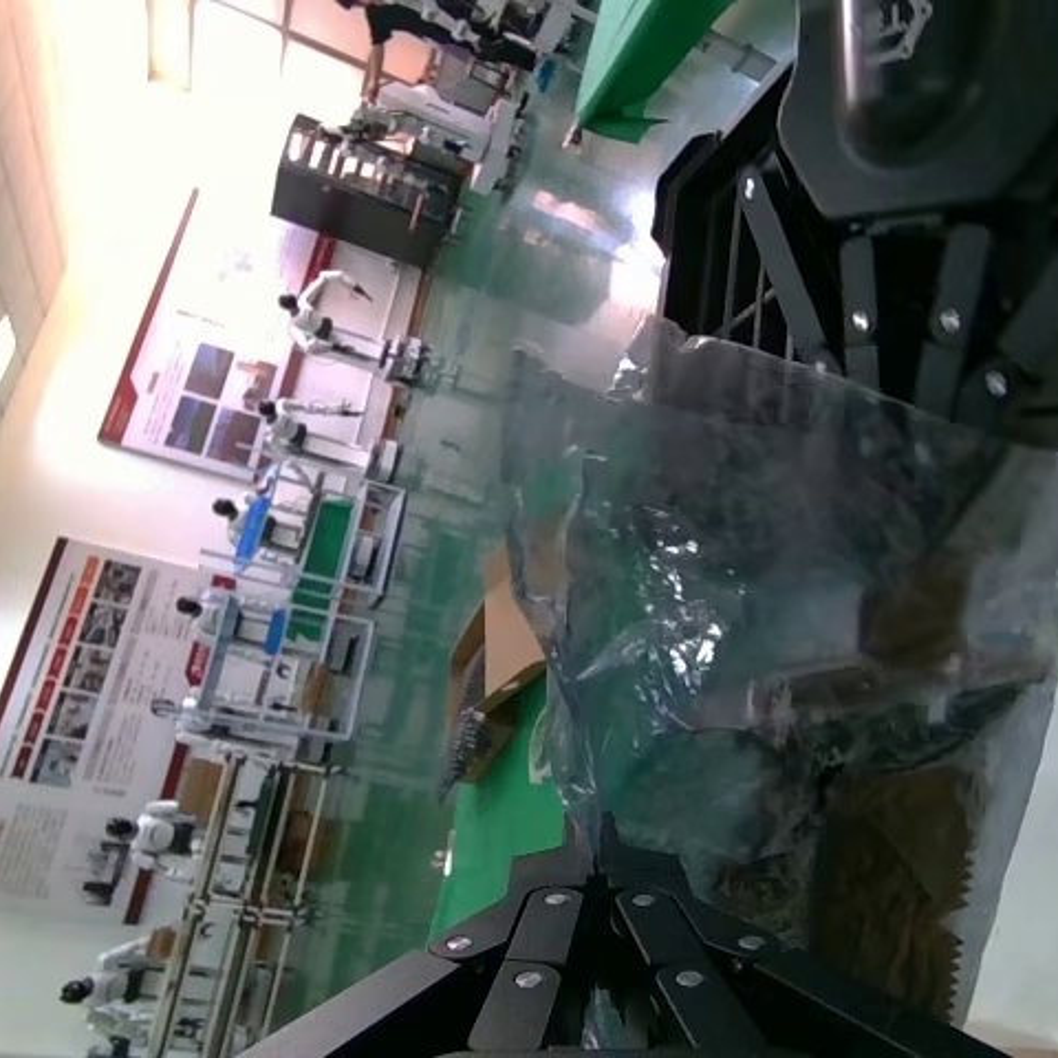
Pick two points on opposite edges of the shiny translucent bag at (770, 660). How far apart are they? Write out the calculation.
Real span ≈ 12.6 cm
Edges: (515, 585), (1042, 740)
Apparent span = √((1042 − 515)² + (740 − 585)²) = 549 px
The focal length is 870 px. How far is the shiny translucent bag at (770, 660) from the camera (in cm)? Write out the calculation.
Depth = focal length × real span / apparent span = 870 × 12.6 / 549 = 20.0 cm
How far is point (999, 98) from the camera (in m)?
0.184
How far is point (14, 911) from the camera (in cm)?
621.5
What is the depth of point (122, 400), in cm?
723.5
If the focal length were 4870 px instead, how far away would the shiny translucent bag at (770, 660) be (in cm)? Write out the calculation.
Depth = focal length × real span / apparent span = 4870 × 12.6 / 549 = 111.8 cm
